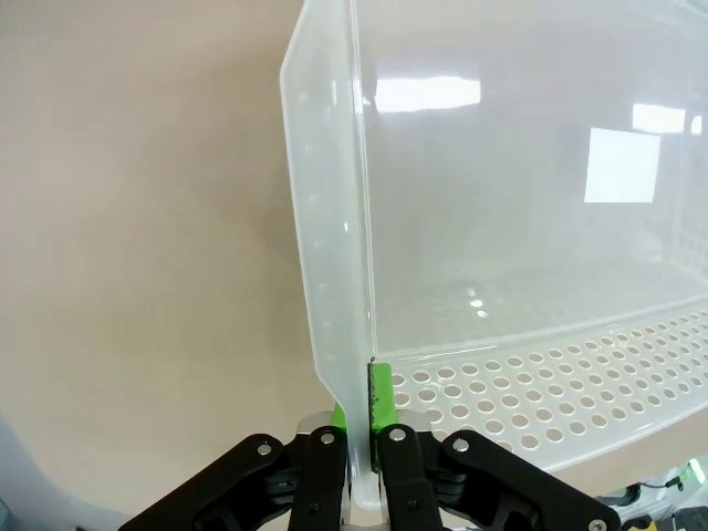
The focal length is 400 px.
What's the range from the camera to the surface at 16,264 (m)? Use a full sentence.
The z-distance from the camera to the surface at 16,264 is 0.203 m.
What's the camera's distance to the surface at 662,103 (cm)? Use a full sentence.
From the lens, the surface at 662,103 is about 15.9 cm away.
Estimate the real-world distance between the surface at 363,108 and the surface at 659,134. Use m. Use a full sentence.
distance from the surface at 363,108 to the surface at 659,134 is roughly 0.166 m
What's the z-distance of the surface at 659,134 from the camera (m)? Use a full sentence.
Along the camera's viewing axis, the surface at 659,134 is 0.167 m out.
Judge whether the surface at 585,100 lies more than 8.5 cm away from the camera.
yes
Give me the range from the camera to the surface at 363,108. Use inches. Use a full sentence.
Measured from the camera, the surface at 363,108 is 6.6 in away.
